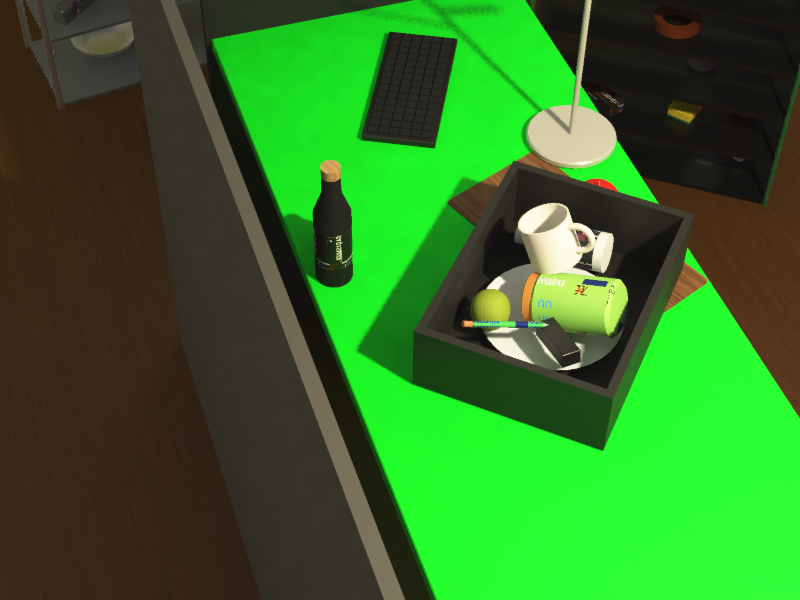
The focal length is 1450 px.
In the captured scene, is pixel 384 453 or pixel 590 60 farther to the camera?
pixel 590 60

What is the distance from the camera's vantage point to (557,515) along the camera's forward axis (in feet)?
6.598

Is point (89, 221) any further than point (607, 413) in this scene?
Yes

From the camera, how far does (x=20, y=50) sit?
13.262 feet

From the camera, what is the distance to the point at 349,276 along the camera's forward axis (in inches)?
90.51

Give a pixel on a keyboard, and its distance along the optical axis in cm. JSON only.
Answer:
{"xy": [410, 90], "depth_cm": 260.4}

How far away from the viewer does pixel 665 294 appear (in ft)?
7.246

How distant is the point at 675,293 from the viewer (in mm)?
2294

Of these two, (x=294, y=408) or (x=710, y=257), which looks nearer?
(x=294, y=408)

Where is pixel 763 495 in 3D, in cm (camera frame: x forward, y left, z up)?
(203.7, -51.1, -27.5)

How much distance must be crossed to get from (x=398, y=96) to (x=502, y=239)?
388mm

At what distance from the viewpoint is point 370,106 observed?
2578mm

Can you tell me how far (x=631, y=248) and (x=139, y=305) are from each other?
4.775ft

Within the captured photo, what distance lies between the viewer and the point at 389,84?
262.0cm

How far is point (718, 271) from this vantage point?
3491 mm

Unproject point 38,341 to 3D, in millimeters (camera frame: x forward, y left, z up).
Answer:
(3321, 829, -95)

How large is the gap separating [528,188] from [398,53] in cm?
48.7

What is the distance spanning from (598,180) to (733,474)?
21.99 inches

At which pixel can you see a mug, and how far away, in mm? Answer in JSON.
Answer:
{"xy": [553, 238], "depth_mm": 2146}
